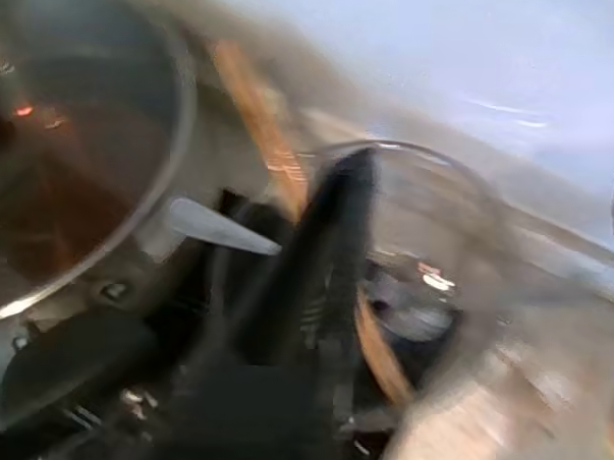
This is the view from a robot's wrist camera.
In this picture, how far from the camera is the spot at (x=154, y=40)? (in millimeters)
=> 490 mm
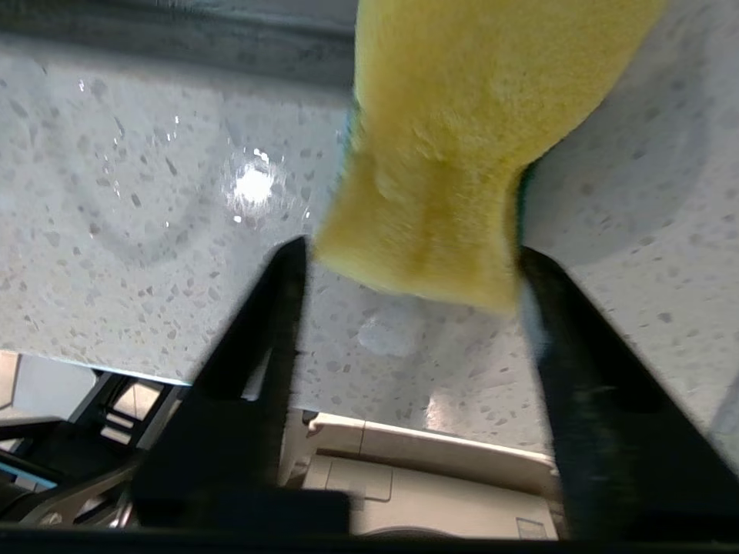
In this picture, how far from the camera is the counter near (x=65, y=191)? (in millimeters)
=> 158 mm
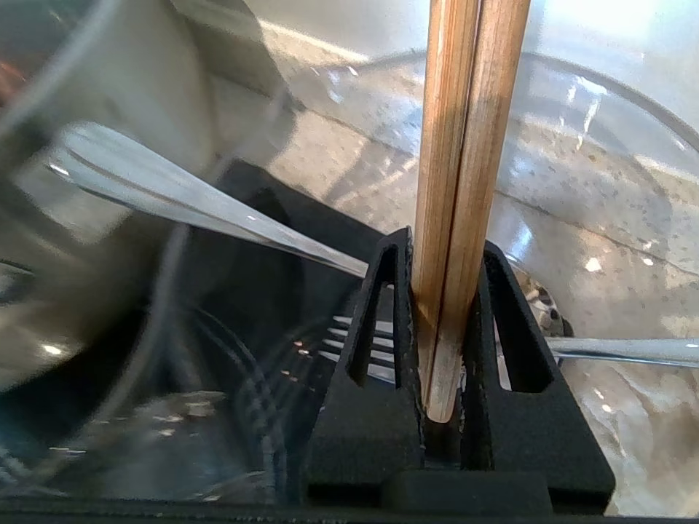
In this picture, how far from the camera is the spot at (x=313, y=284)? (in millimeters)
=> 250 mm
